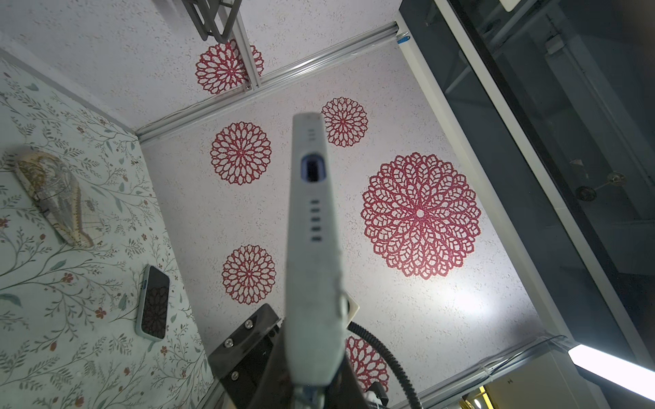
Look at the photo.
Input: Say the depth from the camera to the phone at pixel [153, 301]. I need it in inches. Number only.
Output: 19.4
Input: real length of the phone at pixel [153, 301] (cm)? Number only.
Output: 14.6
